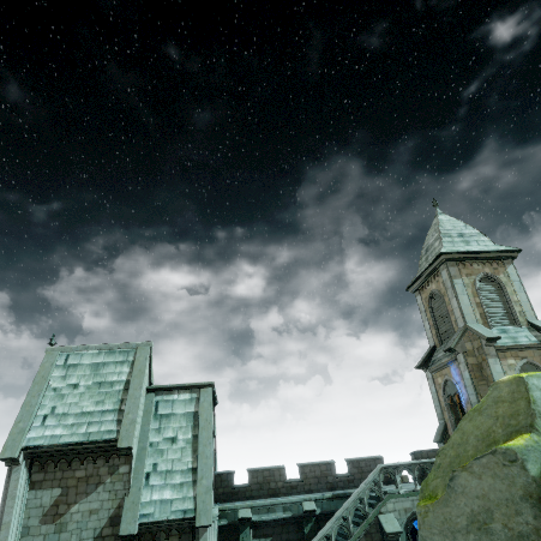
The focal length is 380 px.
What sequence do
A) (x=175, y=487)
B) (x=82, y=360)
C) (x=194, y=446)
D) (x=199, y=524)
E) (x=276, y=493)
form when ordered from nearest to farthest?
(x=199, y=524) → (x=175, y=487) → (x=194, y=446) → (x=82, y=360) → (x=276, y=493)

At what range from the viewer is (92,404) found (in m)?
18.7

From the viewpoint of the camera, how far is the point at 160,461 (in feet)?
59.2

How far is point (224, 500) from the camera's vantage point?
22.7 m

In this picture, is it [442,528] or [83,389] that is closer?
[442,528]

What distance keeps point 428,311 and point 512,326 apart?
5.47m

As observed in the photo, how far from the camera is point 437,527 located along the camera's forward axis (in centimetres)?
849

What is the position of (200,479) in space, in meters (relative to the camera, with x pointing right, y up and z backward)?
(-3.15, -9.50, -17.31)

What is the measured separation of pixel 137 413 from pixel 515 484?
1567 centimetres

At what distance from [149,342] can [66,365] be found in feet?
14.1

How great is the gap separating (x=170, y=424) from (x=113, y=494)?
12.8 feet

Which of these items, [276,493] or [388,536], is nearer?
[388,536]

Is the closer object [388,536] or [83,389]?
[388,536]

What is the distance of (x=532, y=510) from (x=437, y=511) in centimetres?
214

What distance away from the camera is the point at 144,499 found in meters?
16.6

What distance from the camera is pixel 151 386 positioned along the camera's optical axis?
68.2 ft

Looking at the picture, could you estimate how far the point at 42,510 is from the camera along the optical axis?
53.0ft

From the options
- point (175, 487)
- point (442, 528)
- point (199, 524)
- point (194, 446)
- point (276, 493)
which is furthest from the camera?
point (276, 493)

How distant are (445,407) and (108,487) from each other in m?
19.9

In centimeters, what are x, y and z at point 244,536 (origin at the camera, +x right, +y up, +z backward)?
(-130, -1316, -1875)

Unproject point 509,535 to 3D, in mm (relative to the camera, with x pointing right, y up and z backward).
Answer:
(4577, -5097, -7258)

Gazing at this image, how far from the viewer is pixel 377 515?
17.6 meters

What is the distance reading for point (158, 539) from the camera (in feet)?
52.6
